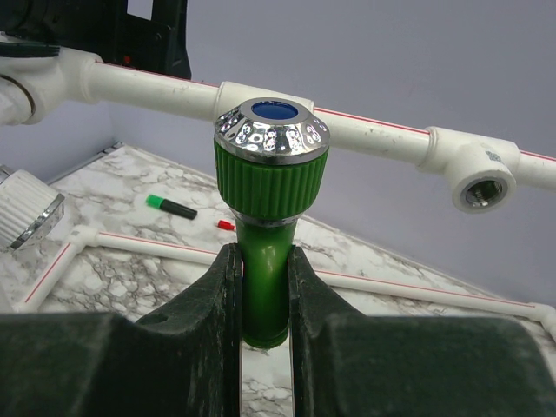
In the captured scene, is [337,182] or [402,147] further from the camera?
[337,182]

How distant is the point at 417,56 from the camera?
1.728ft

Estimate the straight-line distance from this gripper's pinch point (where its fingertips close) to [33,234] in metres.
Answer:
0.122

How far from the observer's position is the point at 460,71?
1.694 feet

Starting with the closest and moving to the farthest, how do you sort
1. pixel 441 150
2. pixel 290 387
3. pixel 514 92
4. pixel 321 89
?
1. pixel 441 150
2. pixel 290 387
3. pixel 514 92
4. pixel 321 89

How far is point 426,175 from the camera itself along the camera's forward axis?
62.8cm

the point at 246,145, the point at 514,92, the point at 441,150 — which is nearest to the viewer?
the point at 246,145

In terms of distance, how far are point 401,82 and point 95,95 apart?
1.575 ft

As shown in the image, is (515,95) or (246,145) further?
(515,95)

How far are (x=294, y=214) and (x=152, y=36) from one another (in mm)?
205

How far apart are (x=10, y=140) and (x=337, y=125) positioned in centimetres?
69.2

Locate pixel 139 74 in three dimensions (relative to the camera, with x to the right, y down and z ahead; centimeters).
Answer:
(-9.4, -9.1, 22.5)

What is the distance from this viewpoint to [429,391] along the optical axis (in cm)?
3.0

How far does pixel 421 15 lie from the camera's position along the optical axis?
1.611ft

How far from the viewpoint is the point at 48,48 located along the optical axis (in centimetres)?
19.8

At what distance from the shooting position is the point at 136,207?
2.268 feet

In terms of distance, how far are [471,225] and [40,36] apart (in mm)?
690

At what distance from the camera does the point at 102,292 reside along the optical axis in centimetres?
53.1

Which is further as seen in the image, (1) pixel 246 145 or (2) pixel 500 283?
(2) pixel 500 283

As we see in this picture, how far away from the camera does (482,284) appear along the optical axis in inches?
27.81

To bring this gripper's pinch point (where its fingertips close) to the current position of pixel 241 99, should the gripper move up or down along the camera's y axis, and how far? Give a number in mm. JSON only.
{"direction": "up", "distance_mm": 92}

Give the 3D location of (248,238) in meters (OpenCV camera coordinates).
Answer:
(-0.012, 0.010, 0.124)

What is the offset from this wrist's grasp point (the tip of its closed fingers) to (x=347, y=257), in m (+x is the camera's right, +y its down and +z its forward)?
(0.144, 0.076, 0.550)

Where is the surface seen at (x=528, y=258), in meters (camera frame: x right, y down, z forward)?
(0.471, 0.090, 0.640)

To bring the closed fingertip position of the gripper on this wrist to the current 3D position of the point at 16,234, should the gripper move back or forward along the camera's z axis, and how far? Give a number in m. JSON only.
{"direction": "forward", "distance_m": 0.019}

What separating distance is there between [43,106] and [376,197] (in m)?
0.596

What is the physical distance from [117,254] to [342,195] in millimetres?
450
